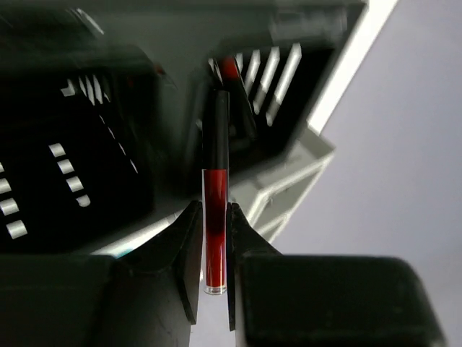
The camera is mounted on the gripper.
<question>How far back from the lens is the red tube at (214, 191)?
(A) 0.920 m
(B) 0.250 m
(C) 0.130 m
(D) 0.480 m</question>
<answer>(C) 0.130 m</answer>
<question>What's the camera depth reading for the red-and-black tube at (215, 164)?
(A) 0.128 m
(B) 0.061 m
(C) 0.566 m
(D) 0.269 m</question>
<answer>(A) 0.128 m</answer>
